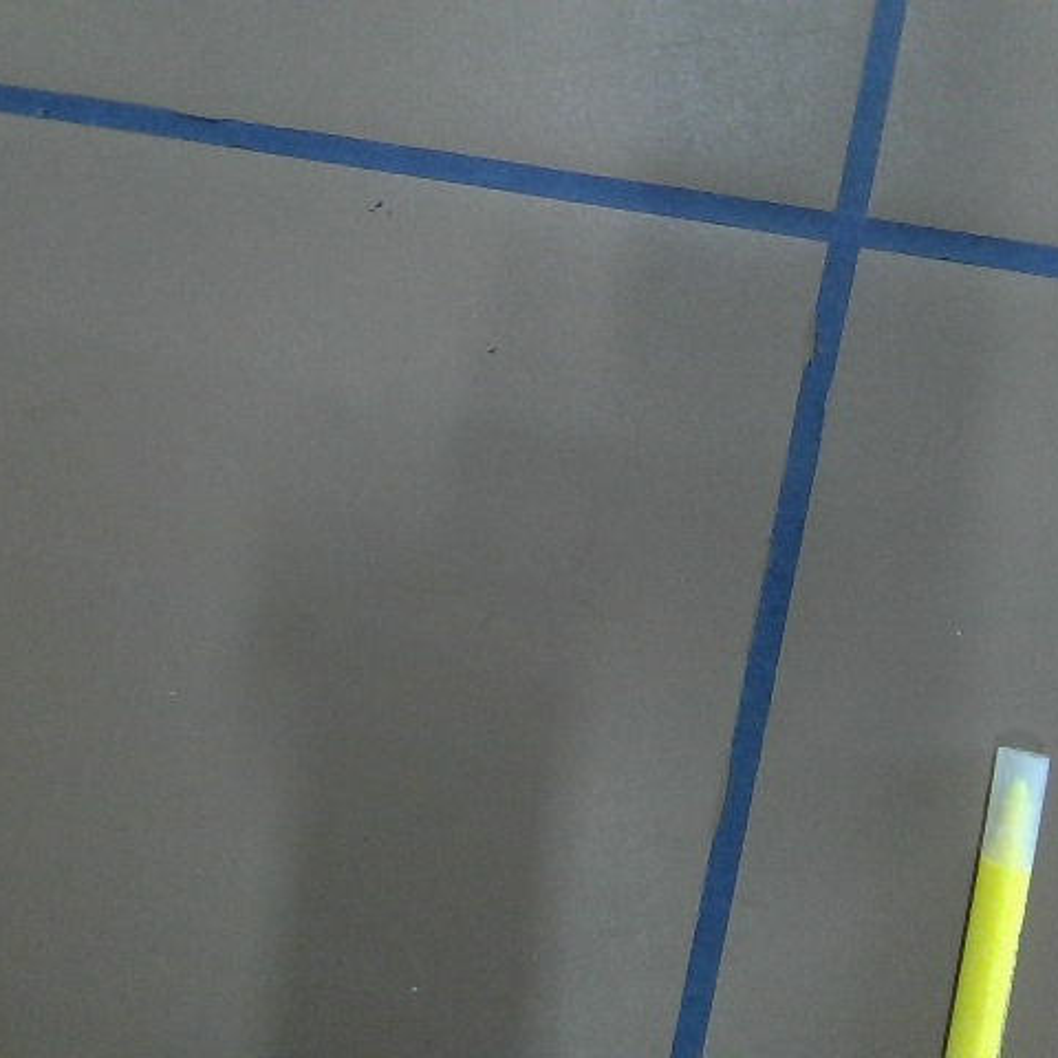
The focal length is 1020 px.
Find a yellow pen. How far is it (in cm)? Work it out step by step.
Position in the image: (995, 904)
Opposite edges: (970, 901), (1026, 911)
Size in pixels = sqrt((1026 - 970)^2 + (911 - 901)^2) = 57 px
Physical size ≈ 1.8 cm
Distance = focal length * physical size / size in pixels = 1020 * 1.8 / 57 = 32.2 cm
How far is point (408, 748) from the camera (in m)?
0.348
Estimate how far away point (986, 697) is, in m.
0.332
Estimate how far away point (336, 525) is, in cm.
35.2
